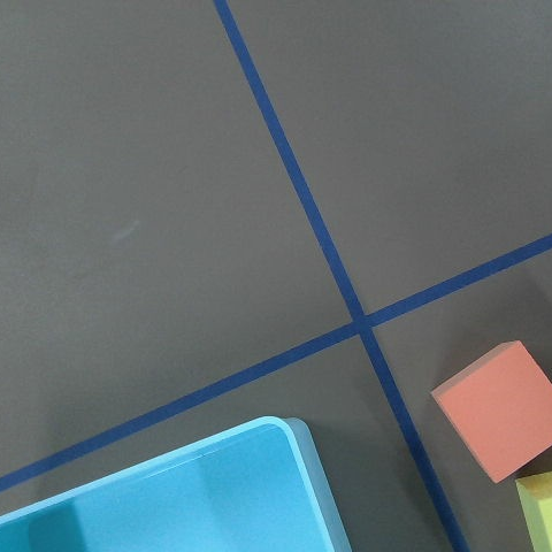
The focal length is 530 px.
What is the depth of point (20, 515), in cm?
30.1
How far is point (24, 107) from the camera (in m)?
0.446
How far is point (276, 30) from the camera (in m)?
0.438
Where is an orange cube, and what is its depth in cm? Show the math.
Position in the image: (500, 403)
Endpoints: (463, 439), (547, 378)
Apparent size = √((547 - 463)² + (439 - 378)²) = 104 px
Actual size ≈ 6.3 cm
Distance from the camera = focal length × actual size / apparent size = 530 × 6.3 / 104 = 32.1 cm
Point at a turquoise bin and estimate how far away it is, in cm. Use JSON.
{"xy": [245, 489], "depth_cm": 38.7}
